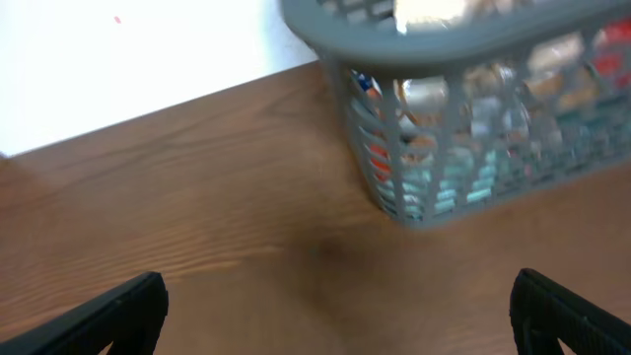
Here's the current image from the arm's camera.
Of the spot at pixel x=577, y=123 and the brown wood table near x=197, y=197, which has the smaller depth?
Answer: the spot at pixel x=577, y=123
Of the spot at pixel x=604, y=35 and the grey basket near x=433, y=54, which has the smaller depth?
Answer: the grey basket near x=433, y=54
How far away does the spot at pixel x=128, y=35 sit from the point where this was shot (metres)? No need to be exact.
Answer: about 0.50 m
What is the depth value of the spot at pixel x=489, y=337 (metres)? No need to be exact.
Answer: about 0.30 m
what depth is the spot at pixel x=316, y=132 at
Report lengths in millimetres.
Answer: about 495 mm
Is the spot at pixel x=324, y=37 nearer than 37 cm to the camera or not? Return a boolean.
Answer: true
